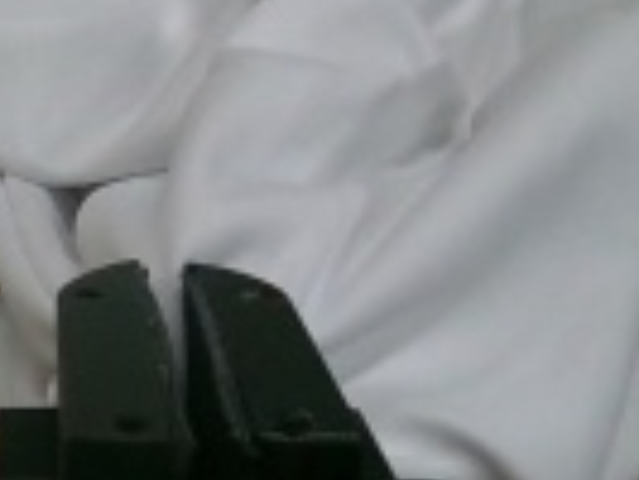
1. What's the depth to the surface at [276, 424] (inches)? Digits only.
3.1
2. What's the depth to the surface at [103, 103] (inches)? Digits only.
7.0
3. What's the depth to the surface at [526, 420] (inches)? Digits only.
5.2
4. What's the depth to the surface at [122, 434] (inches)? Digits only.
3.0
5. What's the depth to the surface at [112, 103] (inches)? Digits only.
7.0
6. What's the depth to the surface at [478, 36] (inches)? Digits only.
10.0
